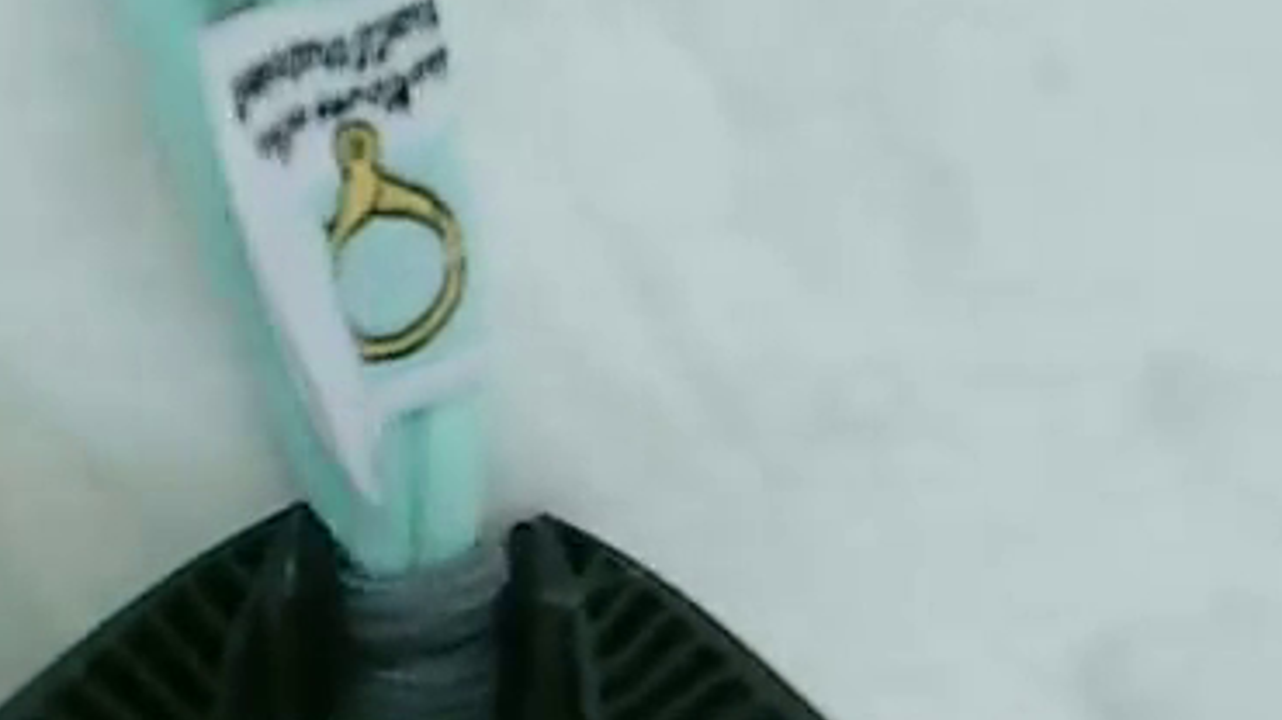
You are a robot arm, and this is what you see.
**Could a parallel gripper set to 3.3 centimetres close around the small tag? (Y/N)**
Y

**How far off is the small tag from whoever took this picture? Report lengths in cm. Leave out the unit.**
11.0

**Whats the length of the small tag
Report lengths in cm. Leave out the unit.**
3.1

